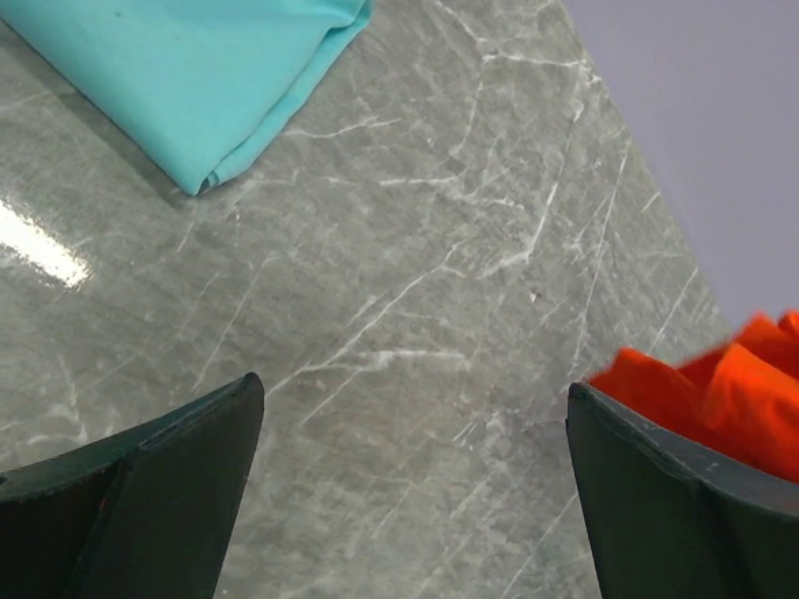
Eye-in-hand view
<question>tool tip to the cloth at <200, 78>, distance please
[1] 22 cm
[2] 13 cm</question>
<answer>[1]</answer>
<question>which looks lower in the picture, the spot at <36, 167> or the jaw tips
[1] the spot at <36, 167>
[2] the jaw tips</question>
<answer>[2]</answer>
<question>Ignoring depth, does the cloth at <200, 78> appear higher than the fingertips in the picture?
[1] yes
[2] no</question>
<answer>[1]</answer>
